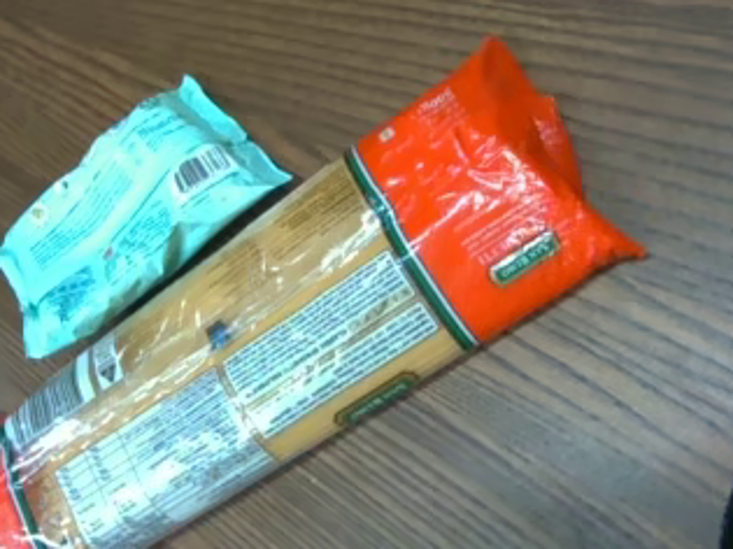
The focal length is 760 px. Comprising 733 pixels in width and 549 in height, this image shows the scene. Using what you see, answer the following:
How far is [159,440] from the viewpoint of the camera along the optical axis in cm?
27.9

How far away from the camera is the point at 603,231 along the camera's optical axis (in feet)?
0.807

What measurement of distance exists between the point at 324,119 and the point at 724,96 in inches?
6.10

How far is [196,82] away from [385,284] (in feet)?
0.519

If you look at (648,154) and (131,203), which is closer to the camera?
(648,154)

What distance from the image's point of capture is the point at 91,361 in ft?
0.979

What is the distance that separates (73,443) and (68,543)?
0.037 metres

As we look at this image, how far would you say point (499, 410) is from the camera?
26.7 centimetres

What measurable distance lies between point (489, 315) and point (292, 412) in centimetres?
7.7

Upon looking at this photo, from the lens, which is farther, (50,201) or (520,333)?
(50,201)

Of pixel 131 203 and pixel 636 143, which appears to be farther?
pixel 131 203

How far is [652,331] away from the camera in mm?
252

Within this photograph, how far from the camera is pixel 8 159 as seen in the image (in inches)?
15.61

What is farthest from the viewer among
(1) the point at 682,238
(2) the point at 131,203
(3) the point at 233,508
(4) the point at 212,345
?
(2) the point at 131,203

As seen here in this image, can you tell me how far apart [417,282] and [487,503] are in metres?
0.079

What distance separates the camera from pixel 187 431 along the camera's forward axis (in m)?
0.276

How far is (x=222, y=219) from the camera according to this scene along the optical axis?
30.7cm

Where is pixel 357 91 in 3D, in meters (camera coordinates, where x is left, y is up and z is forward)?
(0.004, 0.078, 0.318)

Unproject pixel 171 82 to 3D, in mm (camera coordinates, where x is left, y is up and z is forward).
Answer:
(95, 94, 361)

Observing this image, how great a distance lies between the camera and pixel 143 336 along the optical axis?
292 millimetres

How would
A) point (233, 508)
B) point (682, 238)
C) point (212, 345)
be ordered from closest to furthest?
point (682, 238), point (212, 345), point (233, 508)

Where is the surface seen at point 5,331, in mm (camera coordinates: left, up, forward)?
(178, -28, 369)

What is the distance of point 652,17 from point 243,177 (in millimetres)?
169
